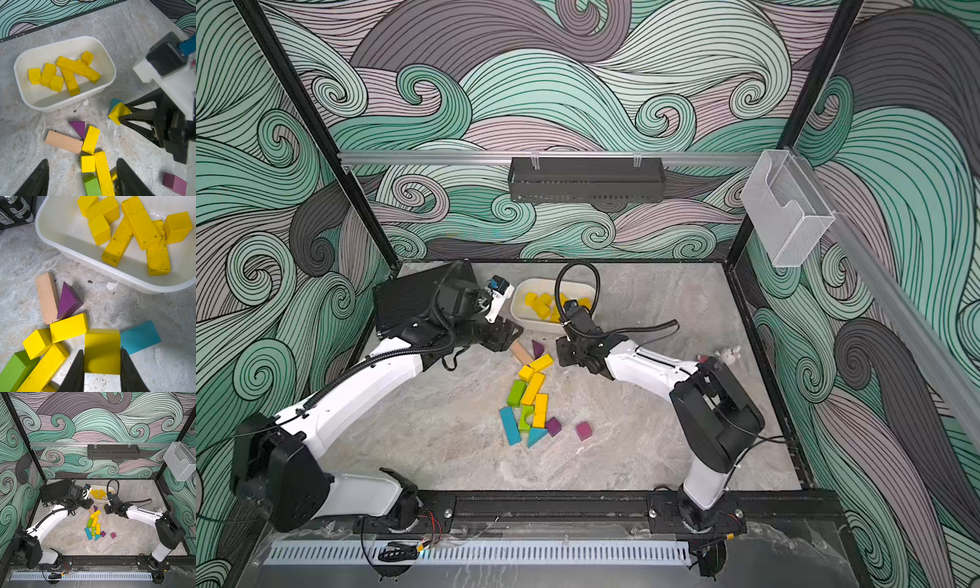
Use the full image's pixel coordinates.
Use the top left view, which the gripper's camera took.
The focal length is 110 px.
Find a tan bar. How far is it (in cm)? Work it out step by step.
Location: (63, 141)
Opposite edges: (46, 136), (81, 148)
Size in the image = √((81 - 46)² + (148 - 136)²) = 37 px
True size ≈ 8.9 cm
Distance = focal length · true size / size in the image = 110 · 8.9 / 37 = 26.5 cm
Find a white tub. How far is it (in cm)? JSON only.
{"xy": [110, 67], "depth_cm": 30.8}
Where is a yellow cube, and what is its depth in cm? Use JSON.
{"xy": [88, 164], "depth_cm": 24.4}
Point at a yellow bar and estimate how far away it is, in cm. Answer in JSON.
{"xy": [103, 171], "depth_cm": 25.5}
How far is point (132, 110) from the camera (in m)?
0.23
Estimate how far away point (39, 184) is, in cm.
7.3
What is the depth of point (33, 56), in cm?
30.0
